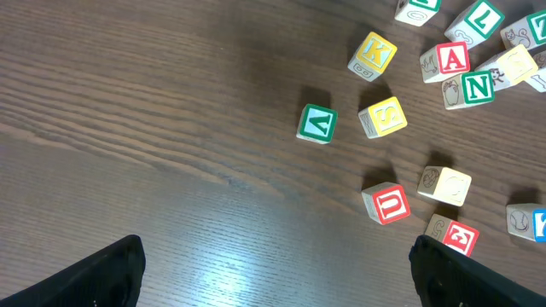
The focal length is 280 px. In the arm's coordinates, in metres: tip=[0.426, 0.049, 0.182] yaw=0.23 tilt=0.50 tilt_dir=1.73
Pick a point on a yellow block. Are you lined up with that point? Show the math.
Yellow block: at (376, 52)
Where the gripper would land: (267, 195)
Error right in the image ~ 0.101 m
Error up in the image ~ 0.137 m
Image right, in the arm's axes = (cos(yaw), sin(yaw)) = (cos(0.23), sin(0.23)) = (0.974, 0.228)
Image up, in the arm's axes = (-sin(yaw), cos(yaw)) = (-0.228, 0.974)
Move = error right * image right + error up * image up = 0.101 * (0.974, 0.228) + 0.137 * (-0.228, 0.974) = (0.067, 0.156) m
Target = tip + move = (0.426, 0.049) + (0.067, 0.156) = (0.493, 0.205) m
Distance to move = sqrt(0.067**2 + 0.156**2) = 0.170 m
Lined up (within 0.02 m)? 0.170 >= 0.02, so no
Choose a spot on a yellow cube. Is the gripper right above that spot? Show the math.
Yellow cube: at (518, 66)
Where the gripper would land: (267, 195)
Error right in the image ~ 0.236 m
Error up in the image ~ 0.126 m
Image right, in the arm's axes = (cos(yaw), sin(yaw)) = (cos(0.23), sin(0.23)) = (0.974, 0.228)
Image up, in the arm's axes = (-sin(yaw), cos(yaw)) = (-0.228, 0.974)
Move = error right * image right + error up * image up = 0.236 * (0.974, 0.228) + 0.126 * (-0.228, 0.974) = (0.201, 0.177) m
Target = tip + move = (0.426, 0.049) + (0.201, 0.177) = (0.627, 0.226) m
Distance to move = sqrt(0.201**2 + 0.177**2) = 0.268 m
Lined up (within 0.02 m)? 0.268 >= 0.02, so no
